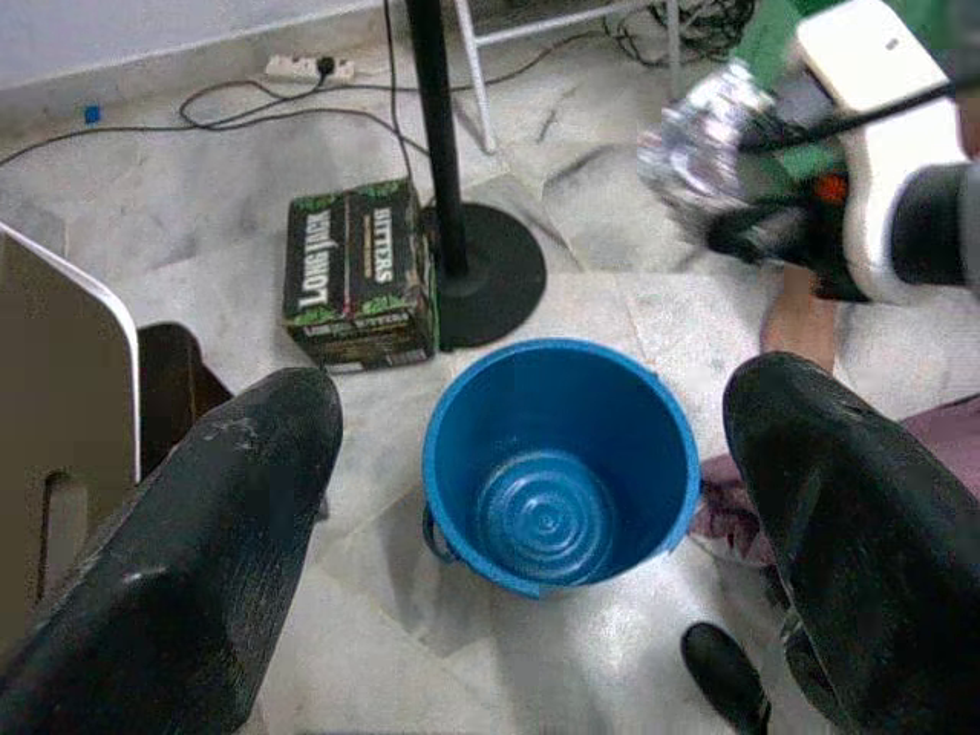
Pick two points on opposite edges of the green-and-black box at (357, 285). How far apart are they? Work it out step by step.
Physical size ≈ 25.4 cm
Edge pixels: (344, 192), (369, 368)
Size in pixels = √((369 - 344)² + (368 - 192)²) = 178 px
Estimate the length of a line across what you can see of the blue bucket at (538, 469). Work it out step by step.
Physical size ≈ 27.0 cm
Edge pixels: (423, 469), (697, 469)
Size in pixels = 697 - 423 = 274 px
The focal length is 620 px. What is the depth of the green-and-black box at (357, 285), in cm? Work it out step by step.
Depth = focal length × physical size / size in pixels = 620 × 25.4 / 178 = 88.5 cm
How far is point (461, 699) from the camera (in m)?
0.728
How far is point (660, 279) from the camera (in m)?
0.996
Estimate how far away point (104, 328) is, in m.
0.339
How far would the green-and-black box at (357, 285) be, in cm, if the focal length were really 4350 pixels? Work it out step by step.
Depth = focal length × physical size / size in pixels = 4350 × 25.4 / 178 = 620.7 cm
